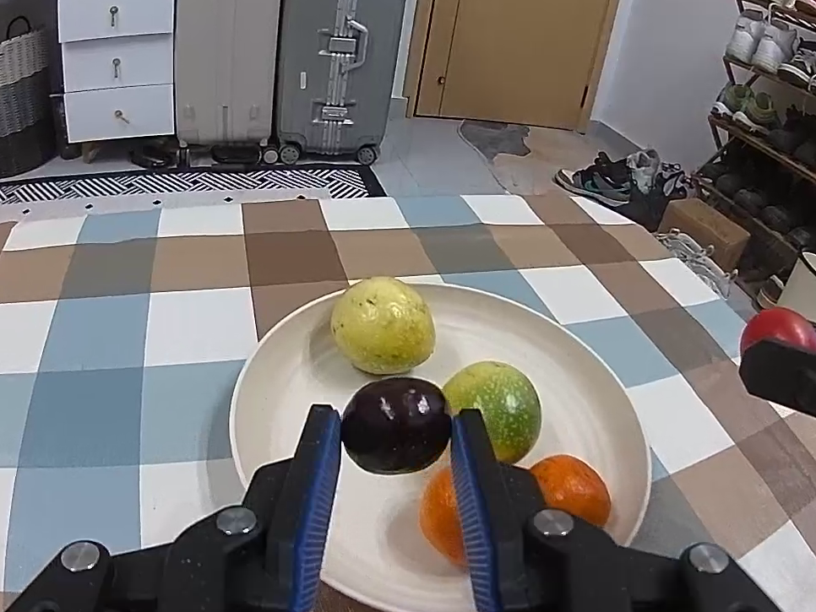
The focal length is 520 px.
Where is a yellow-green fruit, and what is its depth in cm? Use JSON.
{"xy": [382, 325], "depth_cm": 28.2}
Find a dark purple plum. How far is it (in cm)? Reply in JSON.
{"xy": [397, 426], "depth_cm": 13.0}
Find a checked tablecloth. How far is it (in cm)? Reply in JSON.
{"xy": [13, 367], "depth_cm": 26.8}
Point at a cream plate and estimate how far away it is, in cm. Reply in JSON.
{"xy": [283, 401], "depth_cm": 28.2}
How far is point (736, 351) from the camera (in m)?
0.393
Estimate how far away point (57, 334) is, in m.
0.299
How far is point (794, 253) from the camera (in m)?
1.304
